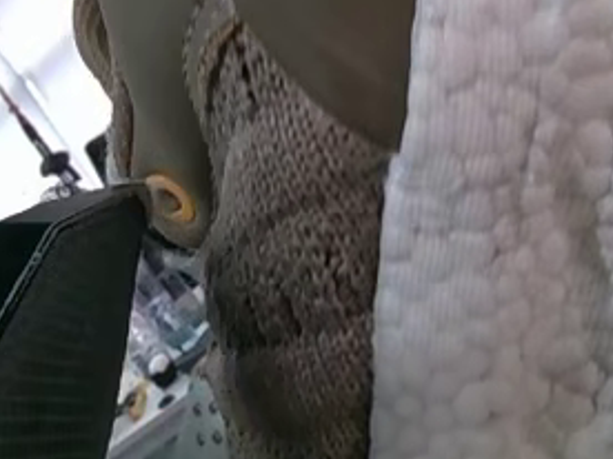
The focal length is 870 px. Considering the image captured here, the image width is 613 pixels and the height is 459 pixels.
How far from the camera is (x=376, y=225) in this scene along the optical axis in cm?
8.7

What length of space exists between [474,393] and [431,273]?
1.3 cm

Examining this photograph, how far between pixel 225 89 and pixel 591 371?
0.160 ft

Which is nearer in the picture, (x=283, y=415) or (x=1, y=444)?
(x=1, y=444)

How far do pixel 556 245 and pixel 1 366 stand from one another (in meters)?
0.048

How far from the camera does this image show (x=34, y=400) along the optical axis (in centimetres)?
7.6

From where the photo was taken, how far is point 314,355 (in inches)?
3.71

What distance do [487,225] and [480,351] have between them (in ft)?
0.041

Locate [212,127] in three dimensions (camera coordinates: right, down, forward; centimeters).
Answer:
(-1.1, -1.2, 10.1)

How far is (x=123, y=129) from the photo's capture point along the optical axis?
0.114 metres

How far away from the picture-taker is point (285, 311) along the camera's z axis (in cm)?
9.6

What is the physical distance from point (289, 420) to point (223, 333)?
14 millimetres

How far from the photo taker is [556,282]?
0.263 feet

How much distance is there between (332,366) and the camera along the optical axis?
0.305ft

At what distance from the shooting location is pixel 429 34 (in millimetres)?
75

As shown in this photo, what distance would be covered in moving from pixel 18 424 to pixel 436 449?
3.9 centimetres

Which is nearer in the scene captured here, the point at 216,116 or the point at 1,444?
the point at 1,444

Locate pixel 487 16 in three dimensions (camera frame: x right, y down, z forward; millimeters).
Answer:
(16, -19, 74)

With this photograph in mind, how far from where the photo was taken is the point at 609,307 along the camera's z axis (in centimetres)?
8.1

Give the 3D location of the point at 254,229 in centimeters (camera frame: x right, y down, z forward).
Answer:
(-0.6, 0.0, 9.6)
